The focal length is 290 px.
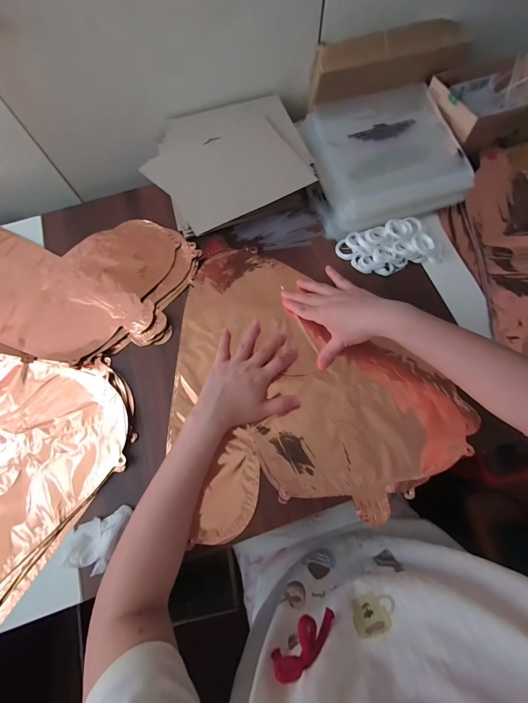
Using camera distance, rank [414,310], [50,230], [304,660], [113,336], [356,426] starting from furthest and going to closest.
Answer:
[50,230] > [113,336] > [356,426] > [414,310] > [304,660]

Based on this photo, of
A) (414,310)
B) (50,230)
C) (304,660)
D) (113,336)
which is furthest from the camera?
(50,230)

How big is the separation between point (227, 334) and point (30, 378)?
0.277 m

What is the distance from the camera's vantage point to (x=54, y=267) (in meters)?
0.451

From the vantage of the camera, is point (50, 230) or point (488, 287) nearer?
point (488, 287)

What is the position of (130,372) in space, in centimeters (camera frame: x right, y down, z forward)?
(-18.7, 3.0, 40.1)

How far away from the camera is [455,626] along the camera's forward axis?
0.218 meters

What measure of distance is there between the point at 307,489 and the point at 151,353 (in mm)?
276

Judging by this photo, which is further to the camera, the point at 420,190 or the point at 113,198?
the point at 113,198

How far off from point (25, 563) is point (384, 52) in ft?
2.727

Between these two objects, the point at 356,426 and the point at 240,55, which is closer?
the point at 356,426

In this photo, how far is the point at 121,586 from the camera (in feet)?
0.868

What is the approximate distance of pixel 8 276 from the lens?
443mm

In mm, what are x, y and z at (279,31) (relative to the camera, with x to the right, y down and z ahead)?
(22, -475, 425)

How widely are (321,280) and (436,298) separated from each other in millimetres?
172

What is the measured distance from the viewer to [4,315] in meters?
0.424

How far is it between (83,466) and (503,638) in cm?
42.3

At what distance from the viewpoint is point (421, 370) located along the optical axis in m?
0.387

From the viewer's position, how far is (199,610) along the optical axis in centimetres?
69.8

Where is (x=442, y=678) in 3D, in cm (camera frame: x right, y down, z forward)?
(12.2, 22.3, 19.6)

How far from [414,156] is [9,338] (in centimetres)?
66.8

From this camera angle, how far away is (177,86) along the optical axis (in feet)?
1.605

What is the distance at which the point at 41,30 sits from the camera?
0.372 metres
